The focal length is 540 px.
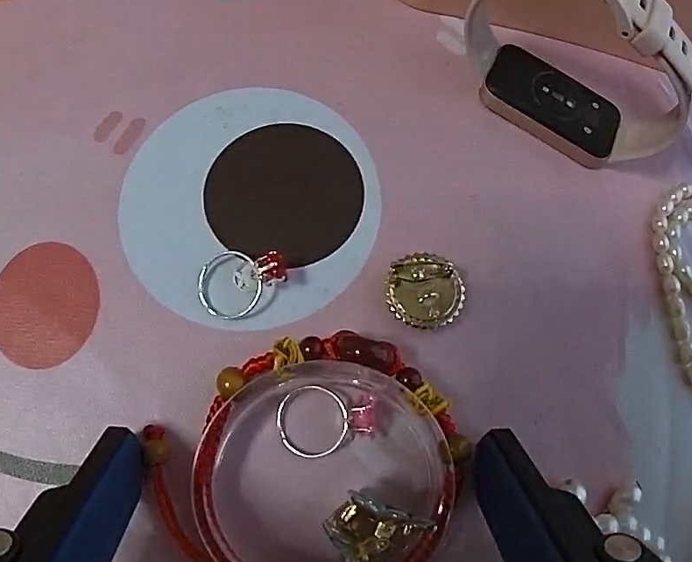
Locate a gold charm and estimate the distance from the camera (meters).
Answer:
[371,533], 0.108 meters

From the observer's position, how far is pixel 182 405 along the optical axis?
0.121 meters

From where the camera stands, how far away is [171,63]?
0.147m

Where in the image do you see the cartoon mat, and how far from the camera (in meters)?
(43, 144), 0.137 meters

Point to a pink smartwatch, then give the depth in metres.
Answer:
(577, 56), 0.159 metres

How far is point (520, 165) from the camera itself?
5.72 inches

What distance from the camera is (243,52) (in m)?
0.149

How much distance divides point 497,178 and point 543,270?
0.028 meters

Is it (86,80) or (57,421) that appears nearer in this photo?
(57,421)

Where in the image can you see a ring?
[314,424]

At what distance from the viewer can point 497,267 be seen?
5.36 inches

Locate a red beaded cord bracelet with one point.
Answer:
(218,511)

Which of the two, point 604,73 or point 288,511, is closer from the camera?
point 288,511

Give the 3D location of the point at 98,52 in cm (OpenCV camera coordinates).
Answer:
(-7.7, -7.4, 14.7)

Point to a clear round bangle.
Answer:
[323, 494]

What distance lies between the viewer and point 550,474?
0.122m

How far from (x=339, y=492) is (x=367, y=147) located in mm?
89

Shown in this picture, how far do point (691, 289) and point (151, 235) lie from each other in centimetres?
15.4

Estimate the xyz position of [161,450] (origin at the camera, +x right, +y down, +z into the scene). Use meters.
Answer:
(-0.042, 0.039, 0.116)

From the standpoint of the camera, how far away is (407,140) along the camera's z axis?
5.68 inches

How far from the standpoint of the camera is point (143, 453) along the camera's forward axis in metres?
0.113

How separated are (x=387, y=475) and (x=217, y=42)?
13.1 cm
